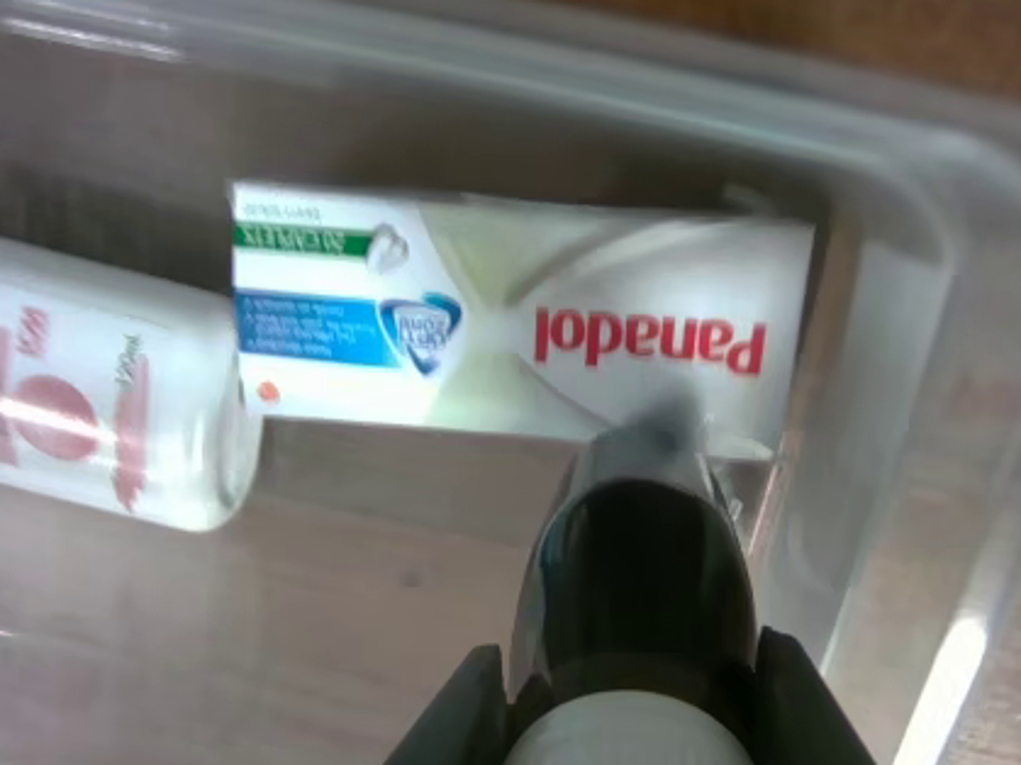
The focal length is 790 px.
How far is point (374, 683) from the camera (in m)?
0.24
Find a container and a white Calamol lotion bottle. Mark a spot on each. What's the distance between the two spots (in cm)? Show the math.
Container: at (91, 666), depth ≈ 24.8 cm
White Calamol lotion bottle: at (25, 366), depth ≈ 18.1 cm
Difference in the image plane ≈ 9.6 cm
Depth difference = 24.8 − 18.1 = 6.7 cm
Distance = √(difference in the image plane² + depth difference²) = √(9.6² + 6.7²) = 11.7 cm
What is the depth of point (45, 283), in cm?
18.1
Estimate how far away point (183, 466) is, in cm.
18.7
